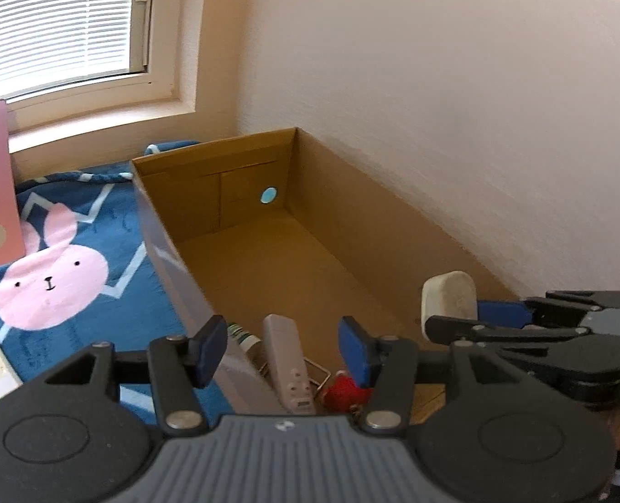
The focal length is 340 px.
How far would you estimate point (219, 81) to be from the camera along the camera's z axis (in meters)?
0.52

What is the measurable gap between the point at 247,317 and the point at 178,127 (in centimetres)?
36.4

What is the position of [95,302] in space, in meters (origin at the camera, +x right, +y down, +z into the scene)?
(-0.231, 0.058, 0.313)

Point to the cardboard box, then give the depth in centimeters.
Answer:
(166, 243), 23.7 centimeters

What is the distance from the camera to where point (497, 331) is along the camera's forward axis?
162 millimetres

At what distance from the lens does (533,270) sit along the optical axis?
0.944 ft

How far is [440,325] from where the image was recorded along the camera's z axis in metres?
0.21

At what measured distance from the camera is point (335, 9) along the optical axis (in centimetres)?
34.4

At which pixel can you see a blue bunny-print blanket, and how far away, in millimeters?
[80,224], 395 millimeters

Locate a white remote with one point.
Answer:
(289, 356)

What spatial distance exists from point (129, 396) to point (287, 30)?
0.49 m

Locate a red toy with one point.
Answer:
(346, 391)

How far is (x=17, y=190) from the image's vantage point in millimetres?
358

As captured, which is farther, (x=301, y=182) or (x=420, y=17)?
(x=301, y=182)

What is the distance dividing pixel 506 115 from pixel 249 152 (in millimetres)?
283

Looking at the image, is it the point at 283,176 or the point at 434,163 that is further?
the point at 283,176

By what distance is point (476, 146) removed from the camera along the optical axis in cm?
29.5

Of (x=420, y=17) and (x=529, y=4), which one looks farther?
(x=420, y=17)

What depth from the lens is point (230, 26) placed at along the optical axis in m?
0.46

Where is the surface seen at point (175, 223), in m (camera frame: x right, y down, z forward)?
(-0.158, -0.032, 0.378)

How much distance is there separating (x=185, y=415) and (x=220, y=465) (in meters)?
0.02
